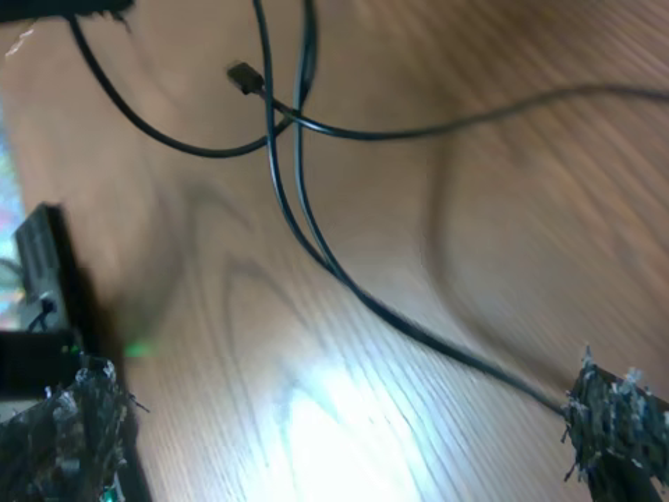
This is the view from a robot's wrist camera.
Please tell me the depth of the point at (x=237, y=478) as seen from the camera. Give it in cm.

33.8

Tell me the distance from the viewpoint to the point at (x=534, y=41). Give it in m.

0.303

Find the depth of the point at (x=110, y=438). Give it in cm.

9.3

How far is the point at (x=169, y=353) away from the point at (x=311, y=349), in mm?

147

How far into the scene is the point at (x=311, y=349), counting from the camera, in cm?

33.2

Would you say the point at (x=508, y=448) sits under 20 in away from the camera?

yes

